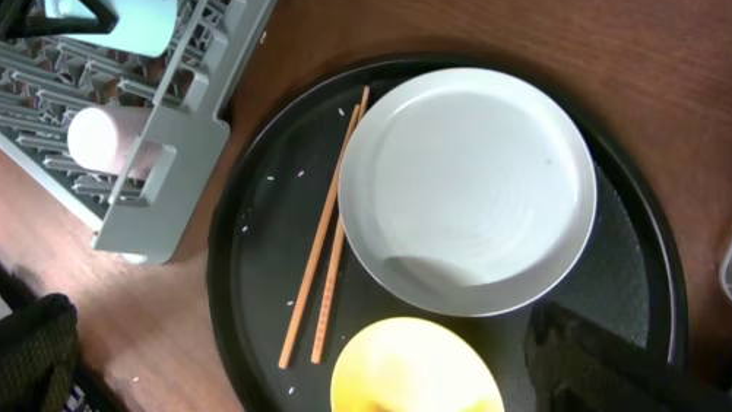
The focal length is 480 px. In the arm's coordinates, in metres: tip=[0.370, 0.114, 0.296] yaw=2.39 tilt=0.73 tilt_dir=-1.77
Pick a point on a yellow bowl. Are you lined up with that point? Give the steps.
Yellow bowl: pixel (408, 367)
Where the gripper would land if lowered vertically: (468, 257)
Gap right in the picture ≈ -0.048 m
Gap up in the picture ≈ -0.085 m
Picture right, in the arm's axes = (cos(yaw), sin(yaw)) = (cos(2.39), sin(2.39)) = (-0.731, 0.683)
Picture up, in the arm's axes = (-sin(yaw), cos(yaw)) = (-0.683, -0.731)
Move = gap right * picture right + gap up * picture up = -0.048 * (-0.731, 0.683) + (-0.085) * (-0.683, -0.731) = (0.093, 0.029) m
Goal = tip + move = (0.370, 0.114) + (0.093, 0.029) = (0.463, 0.143) m
Distance to move = sqrt(0.093^2 + 0.029^2) = 0.097 m
Lined up (within 0.02 m)? 0.097 >= 0.02, so no
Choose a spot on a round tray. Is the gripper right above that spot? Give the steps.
Round tray: pixel (621, 288)
Where the gripper would land if lowered vertically: (468, 257)
Gap right in the picture ≈ 0.098 m
Gap up in the picture ≈ -0.017 m
Picture right, in the arm's axes = (cos(yaw), sin(yaw)) = (cos(2.39), sin(2.39)) = (-0.731, 0.683)
Picture up, in the arm's axes = (-sin(yaw), cos(yaw)) = (-0.683, -0.731)
Move = gap right * picture right + gap up * picture up = 0.098 * (-0.731, 0.683) + (-0.017) * (-0.683, -0.731) = (-0.060, 0.079) m
Goal = tip + move = (0.370, 0.114) + (-0.060, 0.079) = (0.310, 0.193) m
Distance to move = sqrt((-0.060)^2 + 0.079^2) = 0.099 m
Lined up (within 0.02 m)? 0.099 >= 0.02, so no
